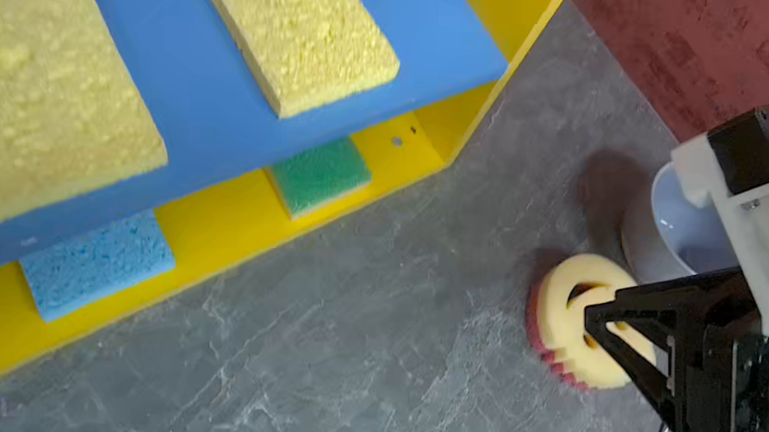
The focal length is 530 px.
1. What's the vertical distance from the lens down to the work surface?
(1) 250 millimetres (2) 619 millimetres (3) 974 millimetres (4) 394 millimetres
4
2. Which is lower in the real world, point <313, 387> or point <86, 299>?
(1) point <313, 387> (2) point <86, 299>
1
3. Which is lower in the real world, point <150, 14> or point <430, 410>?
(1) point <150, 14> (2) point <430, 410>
2
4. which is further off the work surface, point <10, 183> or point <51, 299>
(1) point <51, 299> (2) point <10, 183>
2
